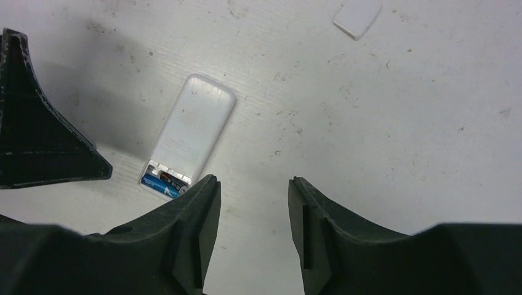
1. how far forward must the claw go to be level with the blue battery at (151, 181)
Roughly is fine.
Still 68 mm.
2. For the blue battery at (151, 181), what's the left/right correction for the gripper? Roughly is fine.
Approximately 109 mm left.
